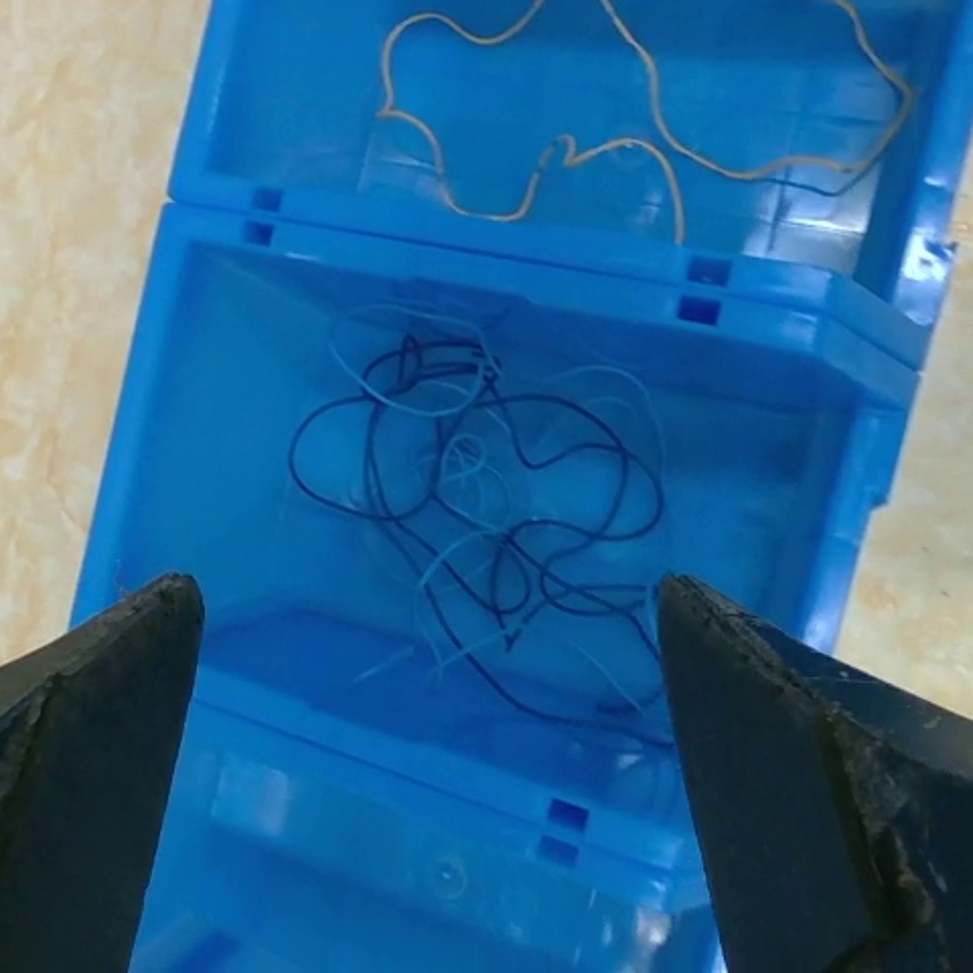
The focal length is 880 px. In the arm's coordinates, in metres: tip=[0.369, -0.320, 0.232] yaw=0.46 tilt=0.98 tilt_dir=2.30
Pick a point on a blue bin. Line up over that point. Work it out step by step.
Blue bin: at (258, 298)
Where the gripper would land: (620, 565)
Error right in the image ≈ -0.114 m
Error up in the image ≈ 0.096 m
Image right, in the arm's axes = (cos(yaw), sin(yaw)) = (cos(0.46), sin(0.46)) = (0.896, 0.444)
Image up, in the arm's axes = (-sin(yaw), cos(yaw)) = (-0.444, 0.896)
Move = error right × image right + error up × image up = -0.114 × (0.896, 0.444) + 0.096 × (-0.444, 0.896) = (-0.145, 0.035) m
Goal = tip + move = (0.369, -0.320) + (-0.145, 0.035) = (0.224, -0.285) m
Length of the move = √((-0.145)² + 0.035²) = 0.149 m
Lined up already (within 0.02 m)? 0.149 ≥ 0.02, so no
